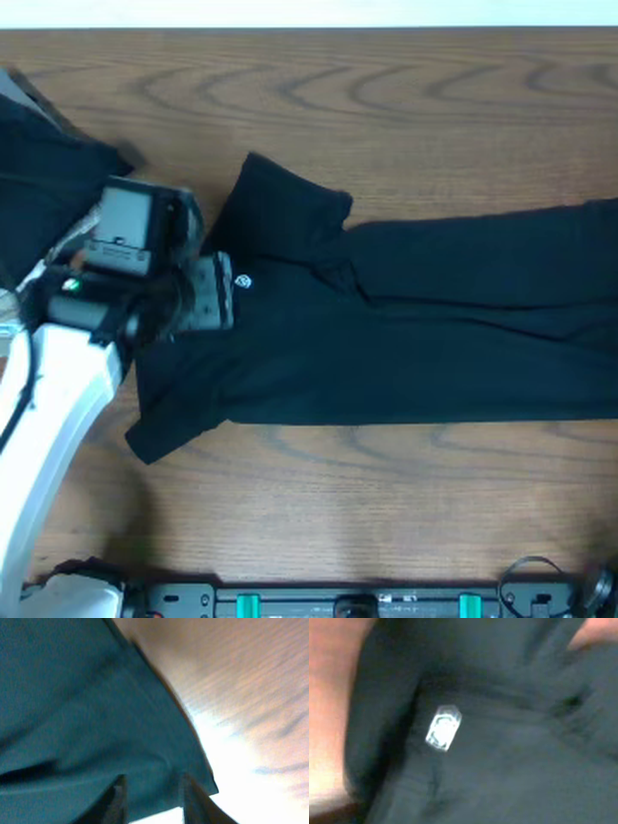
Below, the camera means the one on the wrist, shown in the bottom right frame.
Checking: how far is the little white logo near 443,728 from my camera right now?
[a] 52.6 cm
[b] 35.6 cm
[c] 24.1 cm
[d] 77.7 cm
c
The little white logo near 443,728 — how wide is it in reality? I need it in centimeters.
2.0 cm
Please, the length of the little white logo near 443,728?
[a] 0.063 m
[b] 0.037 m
b
